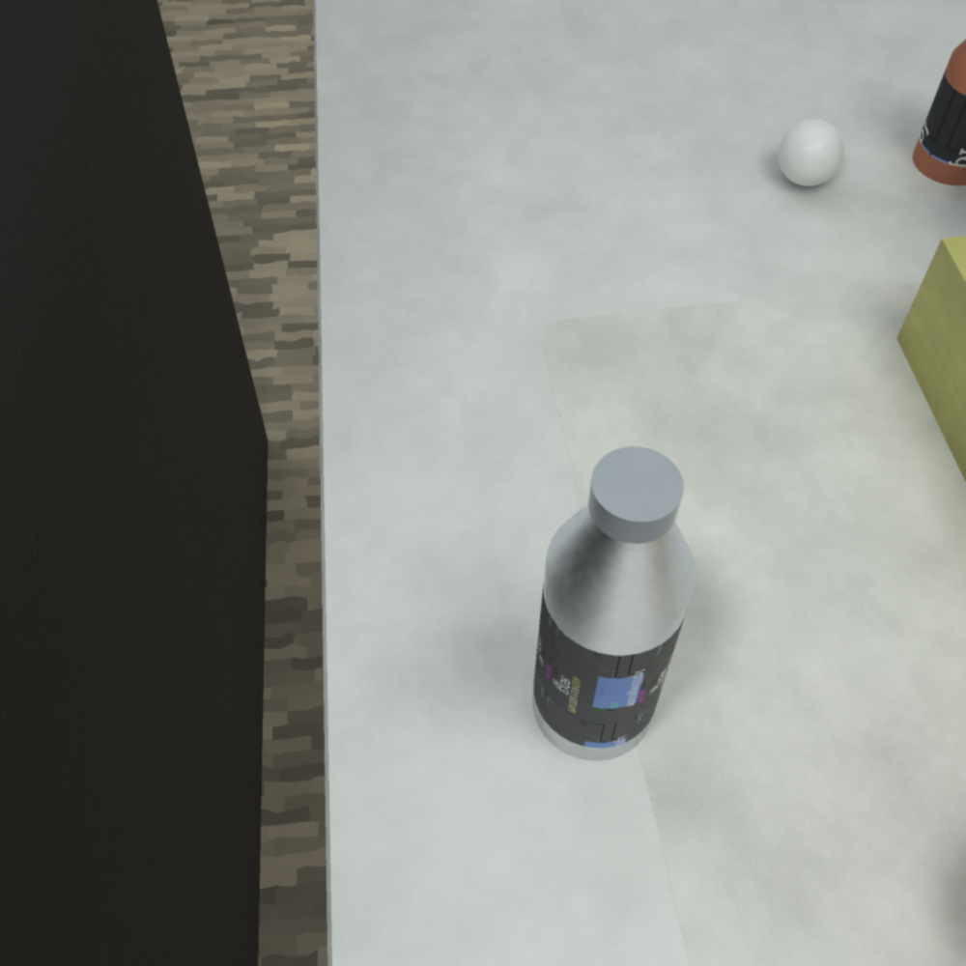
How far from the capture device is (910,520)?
559 mm

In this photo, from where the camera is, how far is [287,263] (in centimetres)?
162.0

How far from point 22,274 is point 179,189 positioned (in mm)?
445

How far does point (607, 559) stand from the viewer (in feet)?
1.226

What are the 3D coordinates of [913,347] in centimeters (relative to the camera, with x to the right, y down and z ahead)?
(23.7, -7.5, 61.2)

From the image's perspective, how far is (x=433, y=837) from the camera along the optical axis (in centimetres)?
46.6

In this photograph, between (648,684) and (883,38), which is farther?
(883,38)

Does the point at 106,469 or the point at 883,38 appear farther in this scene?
the point at 883,38

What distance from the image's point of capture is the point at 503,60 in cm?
78.2

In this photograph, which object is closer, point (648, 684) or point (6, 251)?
point (648, 684)

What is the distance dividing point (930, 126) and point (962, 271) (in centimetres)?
18.5

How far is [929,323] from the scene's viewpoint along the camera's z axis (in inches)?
23.26

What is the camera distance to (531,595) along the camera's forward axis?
0.533 m

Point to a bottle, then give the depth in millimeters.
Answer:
[612,608], 383 millimeters

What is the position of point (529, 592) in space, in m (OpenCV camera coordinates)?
(0.023, 0.053, 0.534)

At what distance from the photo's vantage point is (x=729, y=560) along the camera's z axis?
0.545 meters

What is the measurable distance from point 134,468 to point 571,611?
0.441m

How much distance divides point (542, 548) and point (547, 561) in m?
0.146
